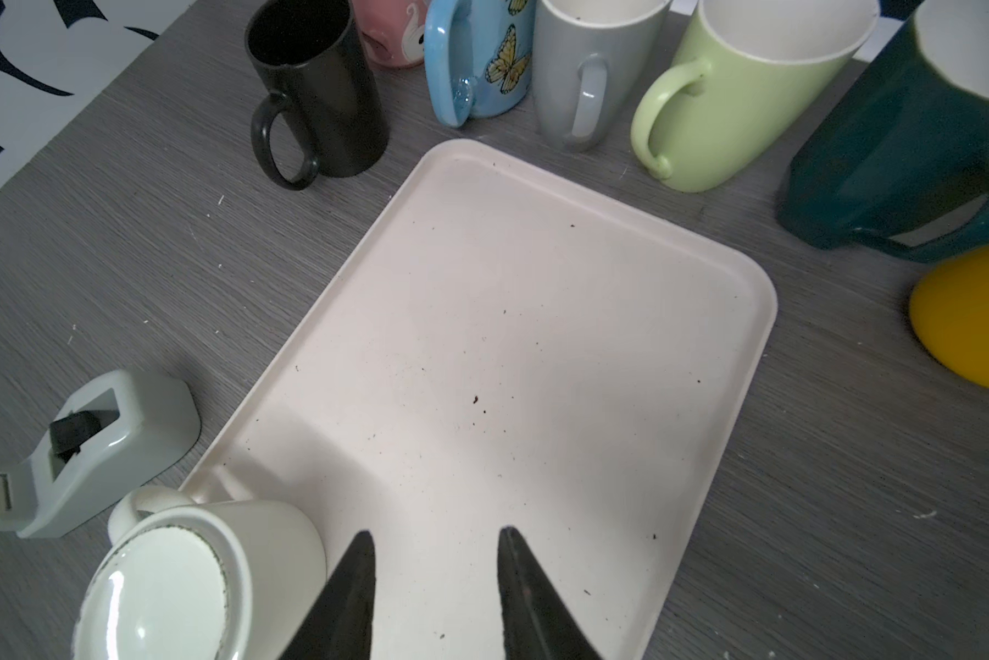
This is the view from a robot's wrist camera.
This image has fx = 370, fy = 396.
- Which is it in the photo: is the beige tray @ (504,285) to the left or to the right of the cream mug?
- Right.
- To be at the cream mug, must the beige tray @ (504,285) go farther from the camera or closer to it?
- Closer.
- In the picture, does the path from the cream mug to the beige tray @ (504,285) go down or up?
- Up.
